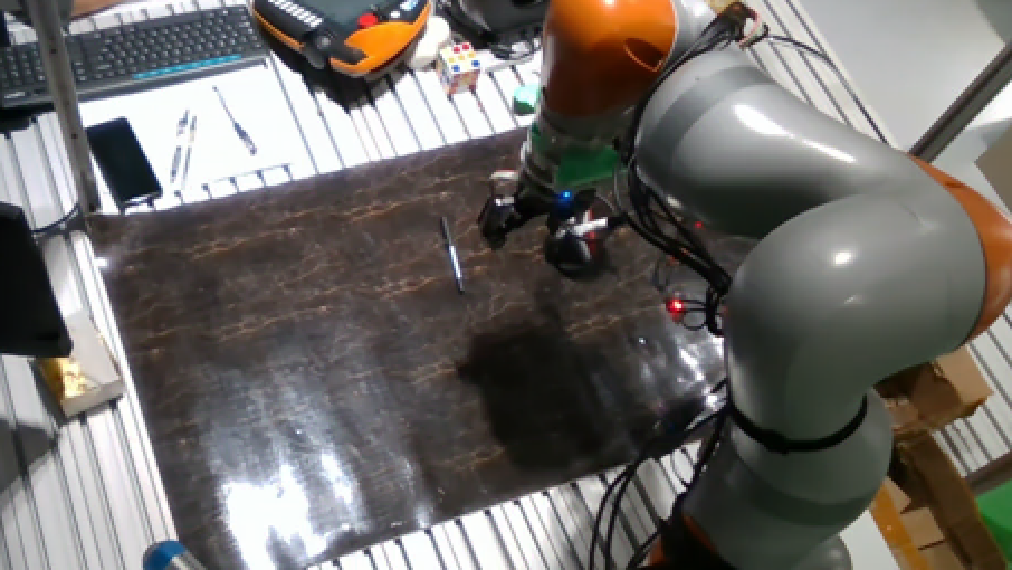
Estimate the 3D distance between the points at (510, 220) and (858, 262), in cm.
60.4
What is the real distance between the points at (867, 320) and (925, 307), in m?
0.04
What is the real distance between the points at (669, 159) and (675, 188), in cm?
2.5
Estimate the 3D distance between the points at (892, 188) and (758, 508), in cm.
28.8
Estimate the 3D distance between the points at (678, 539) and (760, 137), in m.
0.38
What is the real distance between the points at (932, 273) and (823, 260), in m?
0.07
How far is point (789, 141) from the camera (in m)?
0.81
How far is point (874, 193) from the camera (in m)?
0.75
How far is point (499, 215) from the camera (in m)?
1.24
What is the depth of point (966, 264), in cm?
70.0
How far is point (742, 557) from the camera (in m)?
0.90
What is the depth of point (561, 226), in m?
1.33
